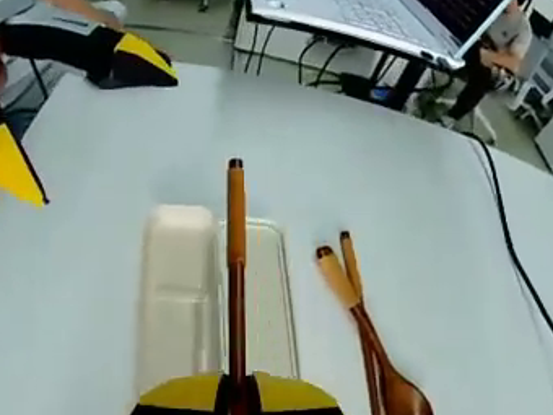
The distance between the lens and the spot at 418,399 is 0.209 m.
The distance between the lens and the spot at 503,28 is 1.512 m.
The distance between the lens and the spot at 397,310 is 0.265 m.
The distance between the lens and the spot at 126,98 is 0.322 m.
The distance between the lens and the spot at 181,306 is 0.217 m.
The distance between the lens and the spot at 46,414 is 0.146 m.
